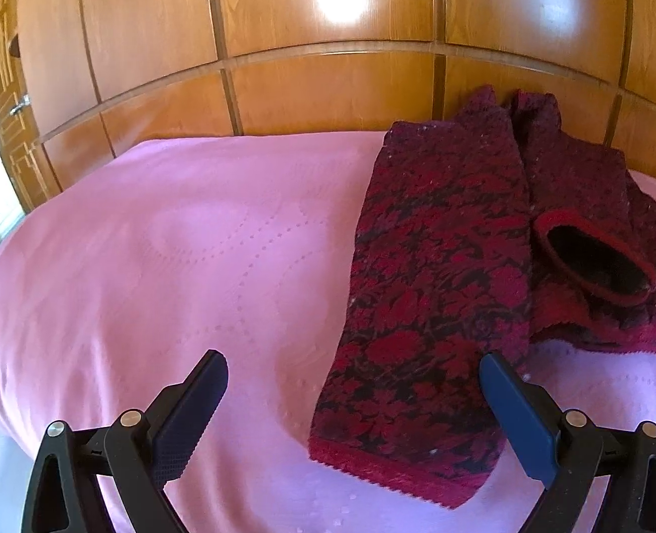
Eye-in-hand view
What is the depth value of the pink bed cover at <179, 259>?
265 mm
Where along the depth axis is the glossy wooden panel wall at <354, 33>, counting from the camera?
431 mm
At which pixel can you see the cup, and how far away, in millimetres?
I can't tell, because I don't see any cup.
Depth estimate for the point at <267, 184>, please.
352 mm
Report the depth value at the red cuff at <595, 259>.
131 mm
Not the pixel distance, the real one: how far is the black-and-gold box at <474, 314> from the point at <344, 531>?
I can't spot any black-and-gold box.
